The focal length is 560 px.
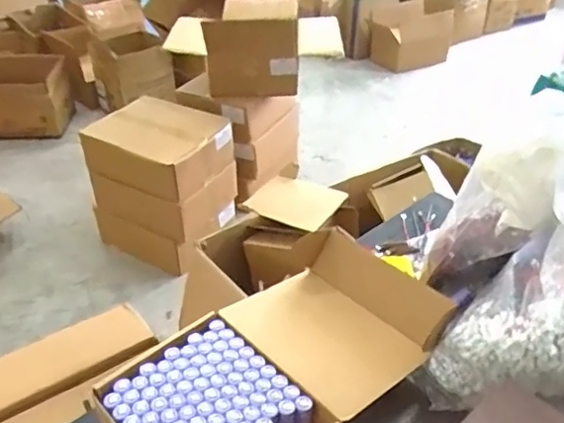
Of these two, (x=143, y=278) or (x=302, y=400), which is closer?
(x=302, y=400)

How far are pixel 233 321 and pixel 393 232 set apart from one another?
0.910 ft

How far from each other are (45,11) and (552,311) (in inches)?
104.96

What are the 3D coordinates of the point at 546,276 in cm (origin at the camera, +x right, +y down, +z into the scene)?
(20.0, 4.9, 42.6)

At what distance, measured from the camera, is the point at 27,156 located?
6.915ft

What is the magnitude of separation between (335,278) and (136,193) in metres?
1.108

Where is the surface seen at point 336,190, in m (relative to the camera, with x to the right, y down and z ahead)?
(0.118, -0.046, 1.204)

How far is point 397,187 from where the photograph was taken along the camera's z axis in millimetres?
1287

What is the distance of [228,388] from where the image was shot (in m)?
0.469

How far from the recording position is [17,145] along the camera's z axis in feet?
6.991

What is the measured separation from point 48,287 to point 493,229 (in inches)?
51.61

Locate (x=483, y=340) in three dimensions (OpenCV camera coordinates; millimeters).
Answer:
(164, 105, 459)

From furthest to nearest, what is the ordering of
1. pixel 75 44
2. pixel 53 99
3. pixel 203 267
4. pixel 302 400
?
1. pixel 75 44
2. pixel 53 99
3. pixel 203 267
4. pixel 302 400

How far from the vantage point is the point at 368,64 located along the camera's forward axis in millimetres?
2810

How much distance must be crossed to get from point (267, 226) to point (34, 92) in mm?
1360

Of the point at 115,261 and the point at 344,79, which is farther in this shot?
the point at 344,79

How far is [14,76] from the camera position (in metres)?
2.235

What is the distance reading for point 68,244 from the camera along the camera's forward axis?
5.307 ft

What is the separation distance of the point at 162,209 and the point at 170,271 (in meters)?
0.204

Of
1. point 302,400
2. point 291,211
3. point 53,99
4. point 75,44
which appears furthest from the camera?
point 75,44

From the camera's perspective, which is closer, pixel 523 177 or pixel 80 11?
pixel 523 177

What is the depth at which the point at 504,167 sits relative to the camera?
0.504 metres

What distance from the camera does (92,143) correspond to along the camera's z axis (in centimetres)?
157.7
